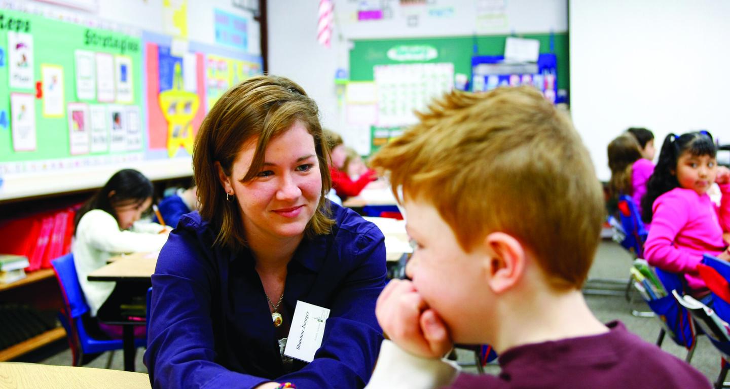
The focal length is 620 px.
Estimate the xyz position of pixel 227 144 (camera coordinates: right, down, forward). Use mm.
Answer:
(-291, -107, 1300)

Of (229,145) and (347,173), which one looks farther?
(347,173)

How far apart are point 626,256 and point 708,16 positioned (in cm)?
257

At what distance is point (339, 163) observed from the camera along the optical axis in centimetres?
561

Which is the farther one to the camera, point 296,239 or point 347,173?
point 347,173

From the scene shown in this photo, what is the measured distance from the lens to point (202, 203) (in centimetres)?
140

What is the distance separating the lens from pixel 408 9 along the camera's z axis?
700 cm

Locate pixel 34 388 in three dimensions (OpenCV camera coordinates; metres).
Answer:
(-0.61, 0.36, 1.14)

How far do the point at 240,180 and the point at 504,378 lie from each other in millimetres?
815

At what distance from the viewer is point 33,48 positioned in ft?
11.9

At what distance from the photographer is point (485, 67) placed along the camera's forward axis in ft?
22.5

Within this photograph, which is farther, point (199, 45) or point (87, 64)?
point (199, 45)

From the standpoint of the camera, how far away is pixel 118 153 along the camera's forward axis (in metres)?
4.45

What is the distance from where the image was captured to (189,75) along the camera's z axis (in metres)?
5.39

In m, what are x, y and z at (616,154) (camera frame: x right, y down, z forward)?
(1.87, -0.30, 4.57)

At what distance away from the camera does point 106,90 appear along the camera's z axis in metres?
4.26

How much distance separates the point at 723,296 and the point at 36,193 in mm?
3406

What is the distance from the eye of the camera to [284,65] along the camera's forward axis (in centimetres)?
731

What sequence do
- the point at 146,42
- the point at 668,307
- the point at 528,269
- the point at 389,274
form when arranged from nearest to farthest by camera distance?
the point at 528,269
the point at 668,307
the point at 389,274
the point at 146,42

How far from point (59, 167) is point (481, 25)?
471 centimetres

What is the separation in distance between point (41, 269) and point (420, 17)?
15.9ft

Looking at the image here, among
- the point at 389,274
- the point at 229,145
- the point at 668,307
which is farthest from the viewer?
the point at 389,274

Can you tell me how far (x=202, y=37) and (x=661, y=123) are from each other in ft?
15.4
